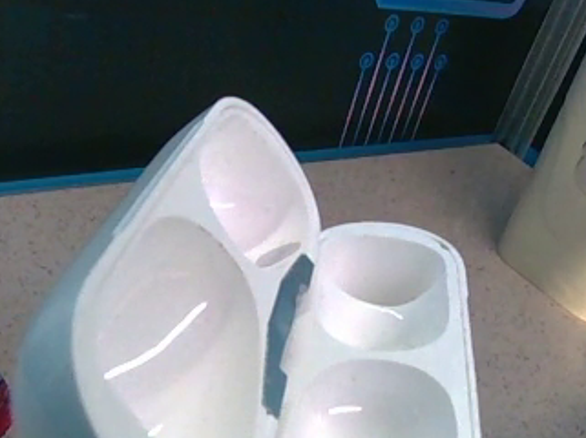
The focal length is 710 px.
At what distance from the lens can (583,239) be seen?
55.6cm

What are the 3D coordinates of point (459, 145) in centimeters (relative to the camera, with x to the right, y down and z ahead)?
(20.1, -8.9, 85.0)

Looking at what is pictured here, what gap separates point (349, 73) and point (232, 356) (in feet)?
2.17

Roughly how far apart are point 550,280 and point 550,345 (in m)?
0.07

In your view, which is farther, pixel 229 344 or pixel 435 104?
pixel 435 104

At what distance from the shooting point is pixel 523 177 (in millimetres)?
792

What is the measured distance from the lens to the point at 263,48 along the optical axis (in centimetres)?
62.8

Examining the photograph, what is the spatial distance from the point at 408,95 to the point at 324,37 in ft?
0.50

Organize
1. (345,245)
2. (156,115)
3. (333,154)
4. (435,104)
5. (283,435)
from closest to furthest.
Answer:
(283,435) < (345,245) < (156,115) < (333,154) < (435,104)

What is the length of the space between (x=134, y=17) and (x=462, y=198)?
35.4 centimetres

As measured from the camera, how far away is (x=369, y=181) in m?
0.68

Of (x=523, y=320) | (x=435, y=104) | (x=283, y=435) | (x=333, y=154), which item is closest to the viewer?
(x=283, y=435)

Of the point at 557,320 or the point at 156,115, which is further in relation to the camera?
the point at 156,115

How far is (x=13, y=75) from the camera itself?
51.7 cm

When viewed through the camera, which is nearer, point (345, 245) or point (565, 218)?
point (345, 245)

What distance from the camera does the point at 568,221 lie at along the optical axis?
563mm

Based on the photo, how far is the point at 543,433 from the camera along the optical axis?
0.45 metres

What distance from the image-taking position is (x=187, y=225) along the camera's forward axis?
2.71 inches

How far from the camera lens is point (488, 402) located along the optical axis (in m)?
0.46

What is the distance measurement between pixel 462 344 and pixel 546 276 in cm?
55.3

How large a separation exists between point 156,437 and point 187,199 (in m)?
0.03

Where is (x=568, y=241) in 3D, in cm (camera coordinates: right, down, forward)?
(22.6, 1.9, 56.6)

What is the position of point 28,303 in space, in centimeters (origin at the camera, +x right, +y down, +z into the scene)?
(-15.8, 5.1, 43.6)
